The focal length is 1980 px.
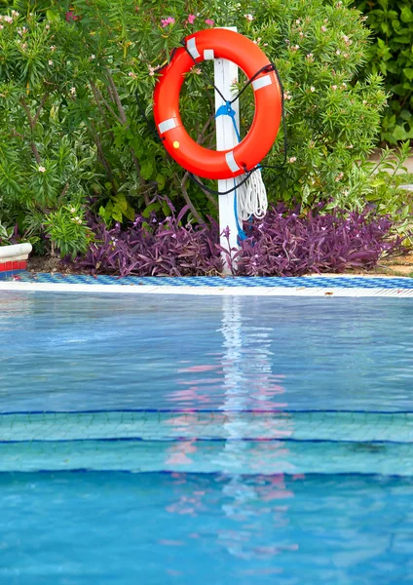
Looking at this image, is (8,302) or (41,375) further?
(8,302)

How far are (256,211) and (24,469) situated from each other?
786 cm

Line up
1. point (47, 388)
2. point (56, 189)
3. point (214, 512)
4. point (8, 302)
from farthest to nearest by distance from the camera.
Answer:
point (56, 189), point (8, 302), point (47, 388), point (214, 512)

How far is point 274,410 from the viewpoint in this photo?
6953 mm

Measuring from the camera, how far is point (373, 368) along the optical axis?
27.3ft

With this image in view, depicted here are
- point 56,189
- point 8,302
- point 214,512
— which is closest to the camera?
point 214,512

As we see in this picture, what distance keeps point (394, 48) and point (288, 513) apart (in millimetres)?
18631

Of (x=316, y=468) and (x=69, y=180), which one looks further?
(x=69, y=180)

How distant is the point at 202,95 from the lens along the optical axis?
48.5ft

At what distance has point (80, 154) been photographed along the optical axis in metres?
15.4

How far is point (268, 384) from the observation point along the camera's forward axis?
25.7ft

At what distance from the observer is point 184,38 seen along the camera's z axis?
45.0ft

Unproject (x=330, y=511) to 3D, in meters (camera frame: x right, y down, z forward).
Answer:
(0.36, 0.63, 5.66)

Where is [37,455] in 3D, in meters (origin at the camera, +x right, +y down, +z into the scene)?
(-0.57, 0.55, 6.63)

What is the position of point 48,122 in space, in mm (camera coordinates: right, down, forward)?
(-1221, -1311, 15238)

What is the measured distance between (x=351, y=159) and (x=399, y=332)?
546cm

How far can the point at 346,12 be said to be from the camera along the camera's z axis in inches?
608

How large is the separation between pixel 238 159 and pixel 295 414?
22.5 ft

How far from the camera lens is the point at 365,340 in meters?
9.48

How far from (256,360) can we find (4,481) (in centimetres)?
264

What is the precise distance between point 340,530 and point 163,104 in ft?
28.5

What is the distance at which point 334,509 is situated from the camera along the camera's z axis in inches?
224

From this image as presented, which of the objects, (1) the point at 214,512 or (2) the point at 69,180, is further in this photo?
(2) the point at 69,180
